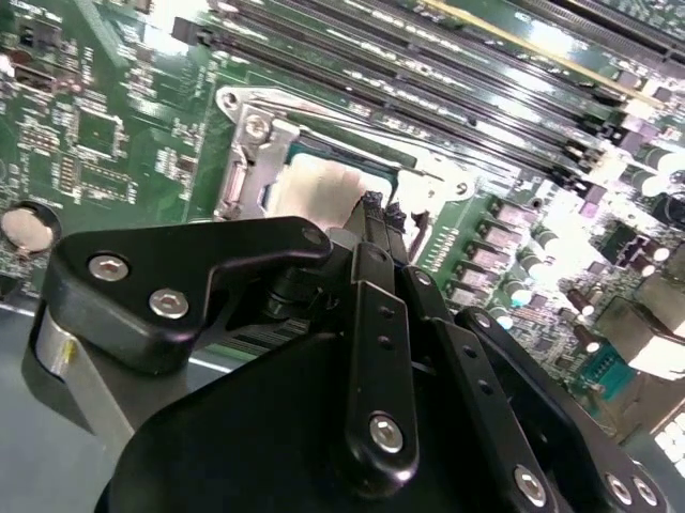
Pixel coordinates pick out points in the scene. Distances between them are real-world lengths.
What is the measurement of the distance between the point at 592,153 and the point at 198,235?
136mm

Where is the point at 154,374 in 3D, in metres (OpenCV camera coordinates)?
(-0.031, 0.020, 0.071)

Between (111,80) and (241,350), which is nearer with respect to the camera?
(111,80)

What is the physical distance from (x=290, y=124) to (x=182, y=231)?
0.077 metres

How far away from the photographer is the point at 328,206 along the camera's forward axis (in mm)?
166

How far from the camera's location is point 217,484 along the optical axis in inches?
2.08

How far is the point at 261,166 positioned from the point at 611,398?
0.640 feet

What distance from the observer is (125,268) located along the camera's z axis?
0.073m

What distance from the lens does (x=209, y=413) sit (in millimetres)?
61

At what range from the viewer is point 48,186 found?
0.171m

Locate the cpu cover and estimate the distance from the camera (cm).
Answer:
(249, 142), 15.7 cm

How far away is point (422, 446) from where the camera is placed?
72 mm

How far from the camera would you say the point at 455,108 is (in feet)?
0.501

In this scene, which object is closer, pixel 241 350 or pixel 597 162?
pixel 597 162

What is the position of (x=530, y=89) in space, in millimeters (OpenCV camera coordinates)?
(67, -58, 149)

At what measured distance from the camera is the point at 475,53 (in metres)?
0.144

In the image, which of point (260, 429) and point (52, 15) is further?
point (52, 15)

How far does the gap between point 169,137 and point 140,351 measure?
116 millimetres
